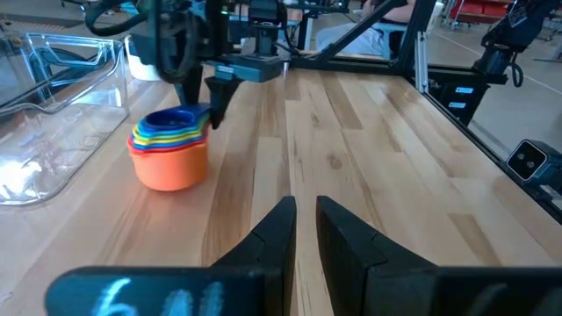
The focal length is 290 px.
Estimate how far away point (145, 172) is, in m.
0.296
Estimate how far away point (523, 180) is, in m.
0.382
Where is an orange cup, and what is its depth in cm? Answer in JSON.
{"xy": [170, 170], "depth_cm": 29.7}
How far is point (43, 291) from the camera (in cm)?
22.0
